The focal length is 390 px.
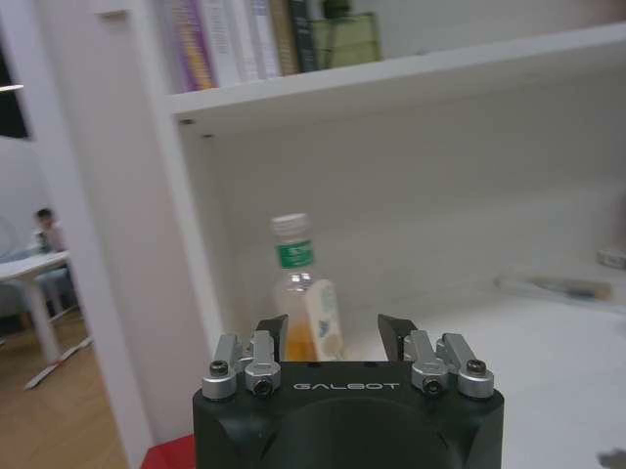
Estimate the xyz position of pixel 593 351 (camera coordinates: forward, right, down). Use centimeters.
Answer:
(41.1, 30.6, 12.2)

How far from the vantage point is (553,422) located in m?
0.30

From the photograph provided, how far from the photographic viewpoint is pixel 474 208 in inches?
26.55

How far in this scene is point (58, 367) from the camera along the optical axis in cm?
251.8

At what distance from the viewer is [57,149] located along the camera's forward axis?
0.58 metres

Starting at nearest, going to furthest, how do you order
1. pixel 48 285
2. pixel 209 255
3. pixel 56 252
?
pixel 209 255 < pixel 56 252 < pixel 48 285

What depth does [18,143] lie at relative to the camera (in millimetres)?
4547

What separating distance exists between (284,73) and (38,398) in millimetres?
2529

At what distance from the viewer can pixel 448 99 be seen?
0.62m

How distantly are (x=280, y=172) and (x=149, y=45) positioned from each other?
29.1 centimetres

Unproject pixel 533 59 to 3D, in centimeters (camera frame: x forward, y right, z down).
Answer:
(42.5, 24.9, -20.2)

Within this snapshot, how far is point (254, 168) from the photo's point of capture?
0.62 m

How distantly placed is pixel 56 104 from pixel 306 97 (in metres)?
0.41

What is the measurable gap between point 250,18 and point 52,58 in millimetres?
356

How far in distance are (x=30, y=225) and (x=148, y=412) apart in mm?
4763

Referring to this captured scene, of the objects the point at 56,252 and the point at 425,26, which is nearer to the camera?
the point at 425,26

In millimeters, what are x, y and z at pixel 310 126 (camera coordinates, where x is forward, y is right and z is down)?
(616, -2, -181)

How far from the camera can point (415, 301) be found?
66.0 cm

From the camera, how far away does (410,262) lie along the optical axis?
672mm

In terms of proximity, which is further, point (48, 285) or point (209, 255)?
point (48, 285)

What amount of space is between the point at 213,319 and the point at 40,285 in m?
4.04

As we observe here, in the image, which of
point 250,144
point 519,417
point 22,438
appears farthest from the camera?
point 22,438

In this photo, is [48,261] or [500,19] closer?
[500,19]
